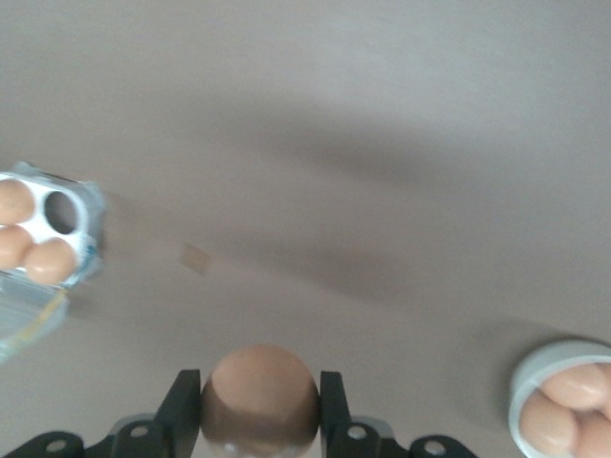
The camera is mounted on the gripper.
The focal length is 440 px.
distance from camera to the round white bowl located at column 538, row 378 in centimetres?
~35.1 centimetres
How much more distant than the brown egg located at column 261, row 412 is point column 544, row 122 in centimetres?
~19.6 centimetres
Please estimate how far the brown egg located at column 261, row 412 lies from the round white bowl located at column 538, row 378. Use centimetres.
~29.9 centimetres
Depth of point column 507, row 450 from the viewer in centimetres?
~41.8 centimetres
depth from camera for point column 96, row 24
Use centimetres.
~36.7 centimetres
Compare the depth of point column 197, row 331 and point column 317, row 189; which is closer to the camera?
point column 317, row 189
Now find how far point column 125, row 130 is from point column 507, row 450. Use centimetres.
~46.8 centimetres
